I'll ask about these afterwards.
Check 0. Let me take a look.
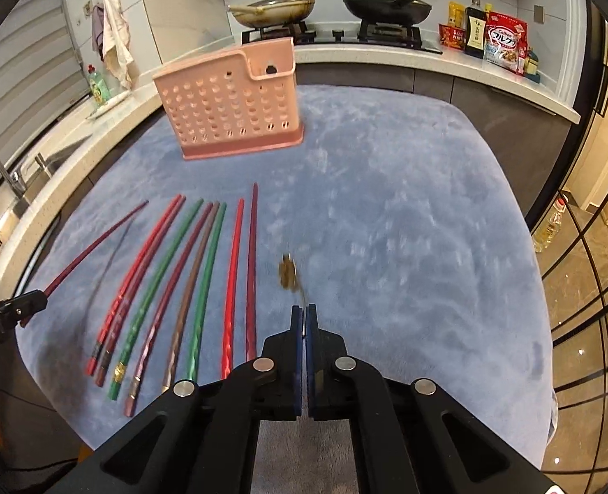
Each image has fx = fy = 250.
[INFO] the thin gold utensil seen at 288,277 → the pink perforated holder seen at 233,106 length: 9 inches
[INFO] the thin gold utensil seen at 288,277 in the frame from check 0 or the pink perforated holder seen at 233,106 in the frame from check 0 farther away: the pink perforated holder
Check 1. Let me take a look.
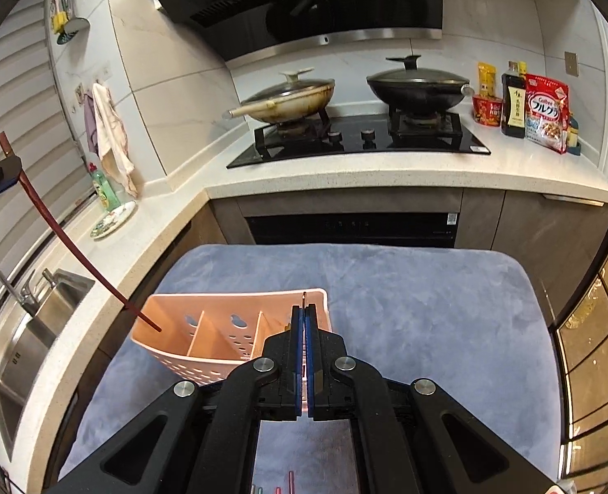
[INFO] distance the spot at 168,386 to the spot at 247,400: 13 inches
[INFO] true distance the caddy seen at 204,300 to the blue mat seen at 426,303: 11 inches
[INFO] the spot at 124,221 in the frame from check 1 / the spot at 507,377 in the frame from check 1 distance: 38 inches
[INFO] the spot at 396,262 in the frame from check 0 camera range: 8 inches
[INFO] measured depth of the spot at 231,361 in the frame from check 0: 7 inches
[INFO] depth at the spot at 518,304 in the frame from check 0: 7 inches
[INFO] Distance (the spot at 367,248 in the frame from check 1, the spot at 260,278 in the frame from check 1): 8 inches
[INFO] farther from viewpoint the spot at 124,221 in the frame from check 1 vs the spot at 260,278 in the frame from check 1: the spot at 124,221 in the frame from check 1
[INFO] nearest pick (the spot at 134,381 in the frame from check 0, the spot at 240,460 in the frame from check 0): the spot at 240,460 in the frame from check 0
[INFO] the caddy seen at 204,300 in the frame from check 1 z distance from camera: 9 inches
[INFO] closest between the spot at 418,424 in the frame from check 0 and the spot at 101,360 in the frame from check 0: the spot at 418,424 in the frame from check 0
